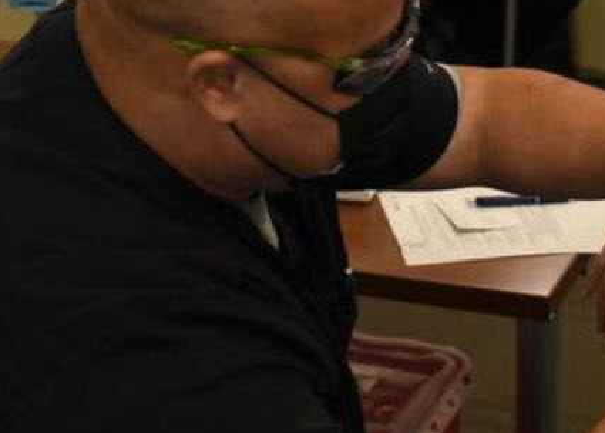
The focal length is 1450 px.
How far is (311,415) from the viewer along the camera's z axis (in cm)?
104

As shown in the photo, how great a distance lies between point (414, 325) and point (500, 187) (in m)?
1.35

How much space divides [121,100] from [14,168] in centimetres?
9

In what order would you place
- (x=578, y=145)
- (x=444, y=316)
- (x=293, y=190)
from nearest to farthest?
1. (x=293, y=190)
2. (x=578, y=145)
3. (x=444, y=316)

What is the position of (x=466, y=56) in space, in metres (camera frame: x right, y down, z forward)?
(0.44, -0.43, 3.89)

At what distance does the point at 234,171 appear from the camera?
112 centimetres

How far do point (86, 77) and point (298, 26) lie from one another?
19 centimetres

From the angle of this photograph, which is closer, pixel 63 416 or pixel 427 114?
pixel 63 416

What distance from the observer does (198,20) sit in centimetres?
104

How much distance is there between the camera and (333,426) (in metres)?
1.06

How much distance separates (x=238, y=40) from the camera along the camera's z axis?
3.43ft

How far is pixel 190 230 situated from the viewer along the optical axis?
42.8 inches

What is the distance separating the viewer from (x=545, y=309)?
155cm

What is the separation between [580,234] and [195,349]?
0.77m

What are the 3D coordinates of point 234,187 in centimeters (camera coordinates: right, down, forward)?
(-5, -2, 114)

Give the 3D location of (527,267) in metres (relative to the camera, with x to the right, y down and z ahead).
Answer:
(0.25, 0.06, 1.60)

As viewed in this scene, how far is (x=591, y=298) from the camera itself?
1.70m

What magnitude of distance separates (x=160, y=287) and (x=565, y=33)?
3.36 meters

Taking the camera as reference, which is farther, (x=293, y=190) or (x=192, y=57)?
(x=293, y=190)

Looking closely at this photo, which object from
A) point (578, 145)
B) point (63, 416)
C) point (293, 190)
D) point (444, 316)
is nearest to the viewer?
point (63, 416)

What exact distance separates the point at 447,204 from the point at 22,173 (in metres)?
0.75

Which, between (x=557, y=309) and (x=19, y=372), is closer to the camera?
(x=19, y=372)

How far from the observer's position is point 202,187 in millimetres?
1135
